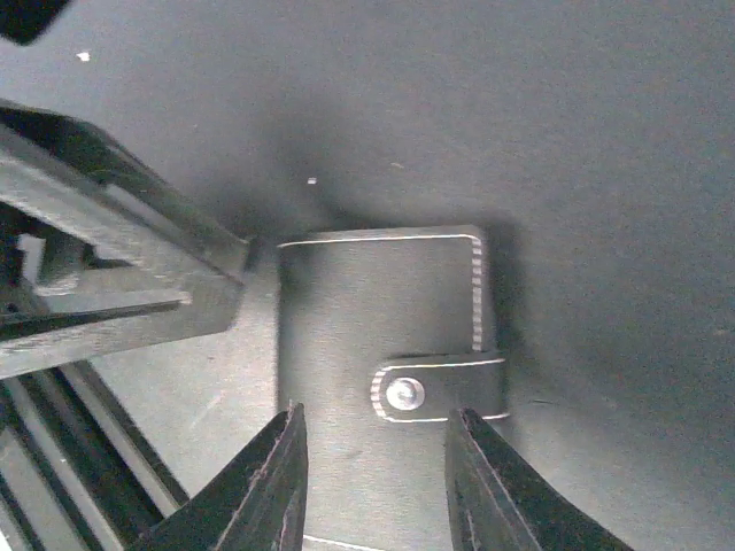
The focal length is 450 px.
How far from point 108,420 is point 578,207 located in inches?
8.91

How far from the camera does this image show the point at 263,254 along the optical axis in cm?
18.9

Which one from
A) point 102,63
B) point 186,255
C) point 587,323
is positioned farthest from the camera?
point 102,63

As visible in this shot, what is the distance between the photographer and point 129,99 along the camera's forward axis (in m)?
0.223

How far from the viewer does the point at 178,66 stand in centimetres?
21.4

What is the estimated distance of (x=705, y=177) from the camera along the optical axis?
5.41 inches

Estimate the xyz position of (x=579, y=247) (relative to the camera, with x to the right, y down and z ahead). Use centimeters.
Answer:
(7.2, -1.0, 14.8)

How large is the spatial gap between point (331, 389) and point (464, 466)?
0.076 metres

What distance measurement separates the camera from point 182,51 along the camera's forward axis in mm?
214

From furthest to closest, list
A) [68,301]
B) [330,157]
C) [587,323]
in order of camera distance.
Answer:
[68,301] → [330,157] → [587,323]

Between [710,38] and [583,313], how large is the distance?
0.095 metres

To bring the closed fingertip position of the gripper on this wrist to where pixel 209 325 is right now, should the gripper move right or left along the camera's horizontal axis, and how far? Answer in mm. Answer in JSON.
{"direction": "left", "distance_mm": 48}

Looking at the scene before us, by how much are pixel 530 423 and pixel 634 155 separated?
0.094 meters

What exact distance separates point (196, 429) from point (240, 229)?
0.294 feet

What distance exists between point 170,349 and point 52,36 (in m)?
0.193

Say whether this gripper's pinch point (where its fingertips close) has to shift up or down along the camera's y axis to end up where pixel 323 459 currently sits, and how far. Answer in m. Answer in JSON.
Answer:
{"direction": "down", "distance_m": 0.029}

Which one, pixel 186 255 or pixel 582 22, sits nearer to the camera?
pixel 186 255

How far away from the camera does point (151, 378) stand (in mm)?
206

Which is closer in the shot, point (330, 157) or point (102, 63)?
point (330, 157)

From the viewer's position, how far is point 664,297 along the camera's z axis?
0.139 m

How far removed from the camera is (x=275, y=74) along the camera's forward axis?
19.4cm

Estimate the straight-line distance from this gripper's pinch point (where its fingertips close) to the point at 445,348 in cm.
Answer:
5.4

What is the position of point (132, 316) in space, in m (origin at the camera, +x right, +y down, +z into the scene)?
(-0.063, 0.011, 0.122)

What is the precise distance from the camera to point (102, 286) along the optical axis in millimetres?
172

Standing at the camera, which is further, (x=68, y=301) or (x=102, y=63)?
(x=102, y=63)

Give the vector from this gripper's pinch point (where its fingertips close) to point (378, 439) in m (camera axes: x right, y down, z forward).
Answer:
(0.002, 0.020, 0.051)

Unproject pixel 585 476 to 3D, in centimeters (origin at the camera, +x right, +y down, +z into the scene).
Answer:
(7.1, 6.4, 14.2)
